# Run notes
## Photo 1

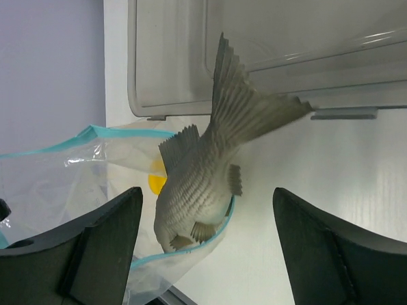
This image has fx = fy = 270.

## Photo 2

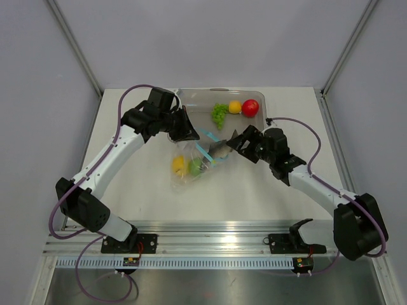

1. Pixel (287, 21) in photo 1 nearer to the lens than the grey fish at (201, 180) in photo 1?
Nope
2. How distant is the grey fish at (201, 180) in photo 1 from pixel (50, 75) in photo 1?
70.2 centimetres
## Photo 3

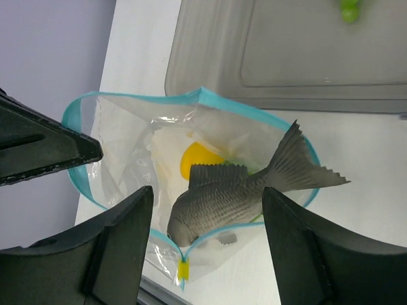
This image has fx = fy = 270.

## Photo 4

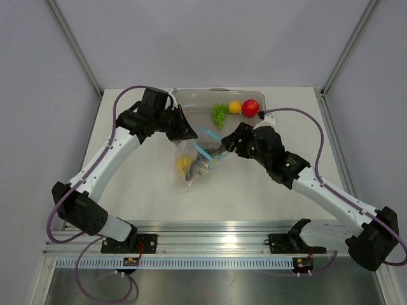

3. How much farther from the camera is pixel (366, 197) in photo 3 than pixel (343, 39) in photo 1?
5.4 centimetres
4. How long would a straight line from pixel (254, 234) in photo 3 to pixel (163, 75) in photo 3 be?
36.5 centimetres
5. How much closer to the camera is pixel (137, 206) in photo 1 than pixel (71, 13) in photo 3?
56.2 centimetres
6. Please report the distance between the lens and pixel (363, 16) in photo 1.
22.3 centimetres
